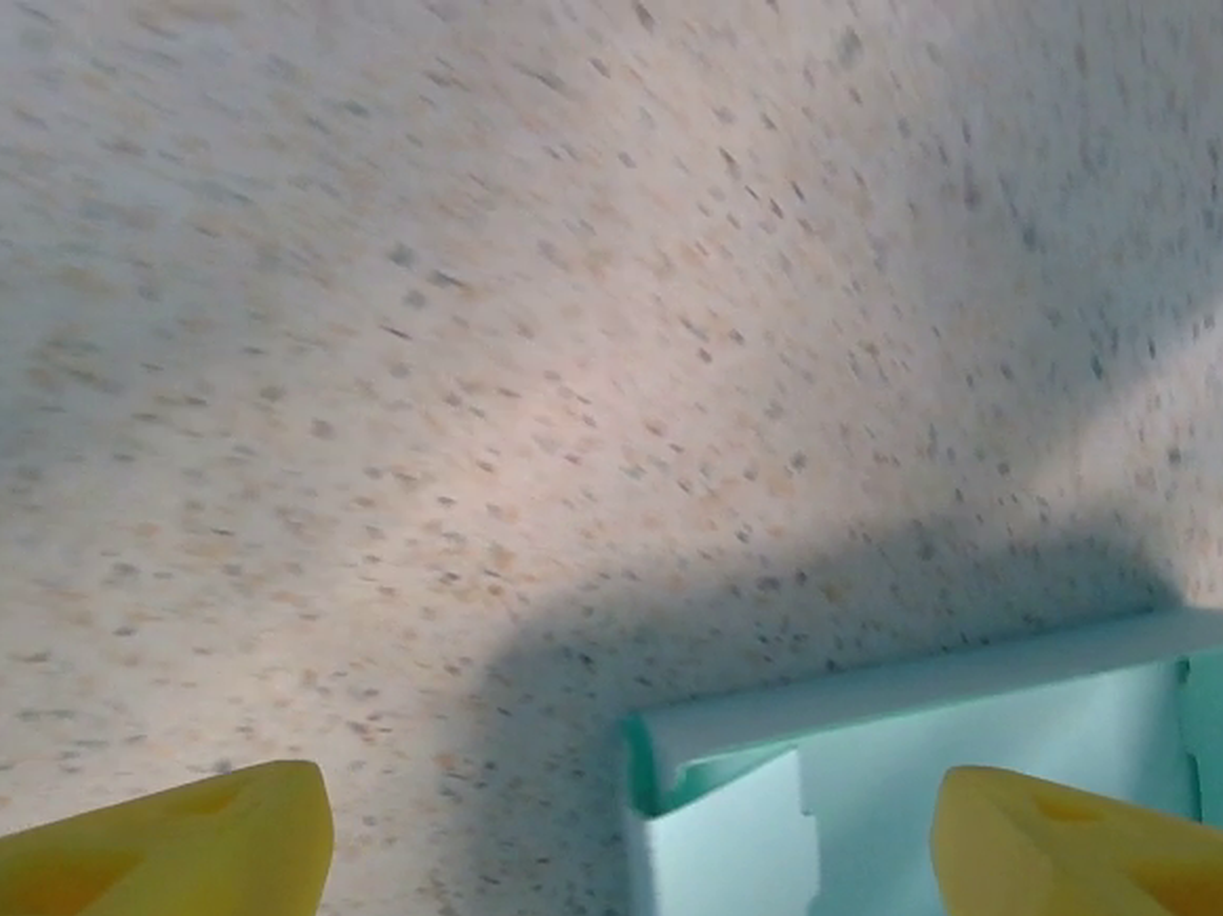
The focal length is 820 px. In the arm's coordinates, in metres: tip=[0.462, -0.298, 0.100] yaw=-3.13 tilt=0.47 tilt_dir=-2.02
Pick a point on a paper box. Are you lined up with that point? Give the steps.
Paper box: at (893, 769)
Going straight down, the gripper lands at: (545, 640)
Error right in the picture ≈ 0.084 m
Error up in the picture ≈ -0.035 m
Picture right, in the arm's axes = (cos(yaw), sin(yaw)) = (cos(-3.13), sin(-3.13)) = (-1.000, -0.012)
Picture up, in the arm's axes = (-sin(yaw), cos(yaw)) = (0.012, -1.000)
Move = error right × picture right + error up × picture up = 0.084 × (-1.000, -0.012) + (-0.035) × (0.012, -1.000) = (-0.084, 0.034) m
Goal = tip + move = (0.462, -0.298) + (-0.084, 0.034) = (0.378, -0.264) m
Length of the move = √((-0.084)² + 0.034²) = 0.091 m
Lined up (within 0.02 m)? 0.091 ≥ 0.02, so no
